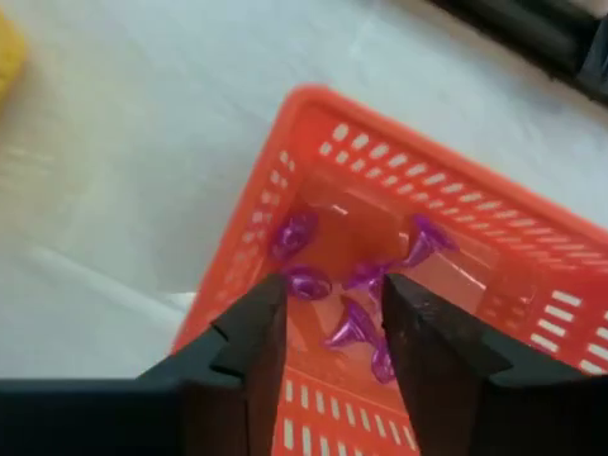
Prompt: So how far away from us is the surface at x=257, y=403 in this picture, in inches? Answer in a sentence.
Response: The surface at x=257, y=403 lies at roughly 2.5 inches from the camera.

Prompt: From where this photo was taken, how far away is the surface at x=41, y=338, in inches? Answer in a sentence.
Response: Relative to the camera, the surface at x=41, y=338 sits at a depth of 6.8 inches.

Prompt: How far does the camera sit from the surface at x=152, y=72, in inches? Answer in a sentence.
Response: The range from the camera to the surface at x=152, y=72 is 6.5 inches.

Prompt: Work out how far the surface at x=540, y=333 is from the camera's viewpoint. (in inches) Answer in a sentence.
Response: Seen from the camera, the surface at x=540, y=333 lies at a depth of 7.1 inches.

